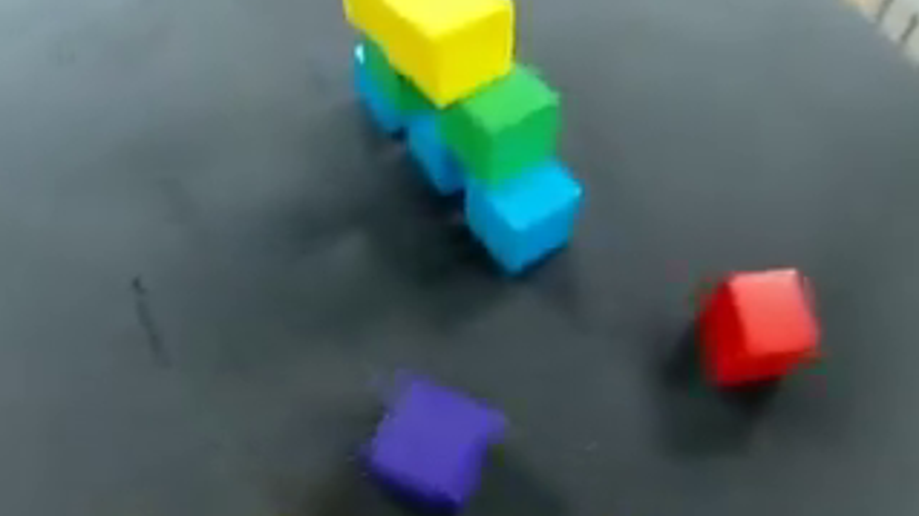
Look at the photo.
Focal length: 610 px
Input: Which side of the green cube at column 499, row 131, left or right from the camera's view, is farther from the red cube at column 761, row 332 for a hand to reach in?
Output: left
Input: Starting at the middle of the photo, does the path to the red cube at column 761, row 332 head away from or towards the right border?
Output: towards
